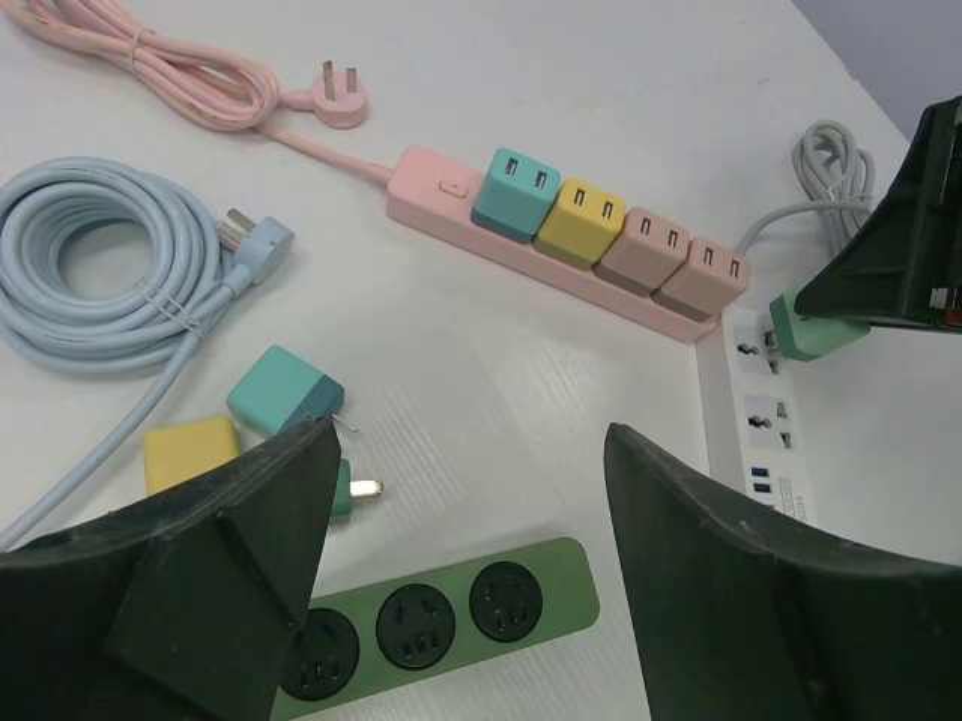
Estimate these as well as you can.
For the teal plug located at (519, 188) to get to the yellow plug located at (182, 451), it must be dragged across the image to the left.
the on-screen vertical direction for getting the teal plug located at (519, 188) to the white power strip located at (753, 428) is down
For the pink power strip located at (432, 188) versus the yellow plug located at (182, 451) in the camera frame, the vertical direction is up.
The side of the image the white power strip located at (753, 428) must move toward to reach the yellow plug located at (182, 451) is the left.
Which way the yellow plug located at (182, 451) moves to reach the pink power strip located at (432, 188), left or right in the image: right.
